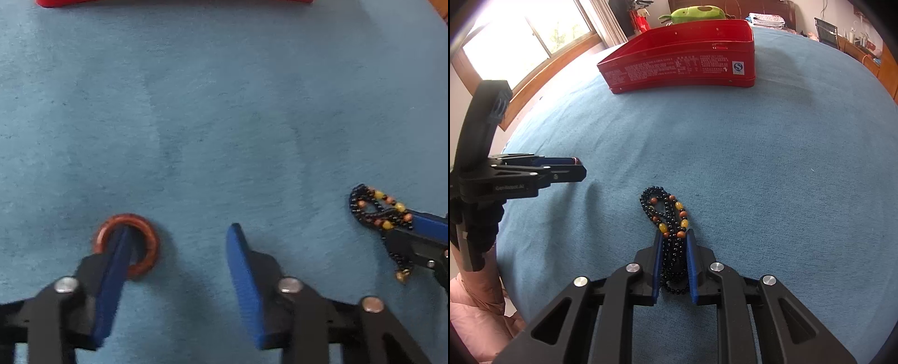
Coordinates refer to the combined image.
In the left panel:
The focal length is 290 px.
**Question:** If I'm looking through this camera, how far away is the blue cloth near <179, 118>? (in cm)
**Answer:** 14.5 cm

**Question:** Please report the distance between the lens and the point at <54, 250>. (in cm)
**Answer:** 10.8 cm

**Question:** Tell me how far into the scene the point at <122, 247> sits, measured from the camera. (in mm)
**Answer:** 104 mm

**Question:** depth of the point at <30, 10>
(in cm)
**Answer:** 13.2 cm

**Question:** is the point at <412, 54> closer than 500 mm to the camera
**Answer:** Yes

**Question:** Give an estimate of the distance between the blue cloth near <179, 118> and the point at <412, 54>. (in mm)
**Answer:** 329 mm

